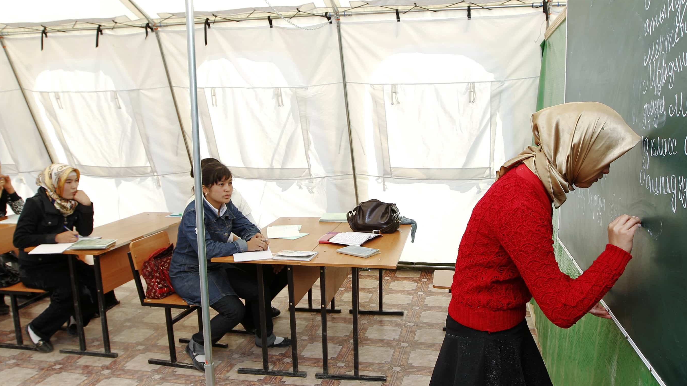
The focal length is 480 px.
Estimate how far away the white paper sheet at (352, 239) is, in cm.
325.0
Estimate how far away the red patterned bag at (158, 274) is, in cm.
313.9
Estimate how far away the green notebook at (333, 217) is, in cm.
396.1
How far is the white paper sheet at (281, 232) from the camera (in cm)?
355.9
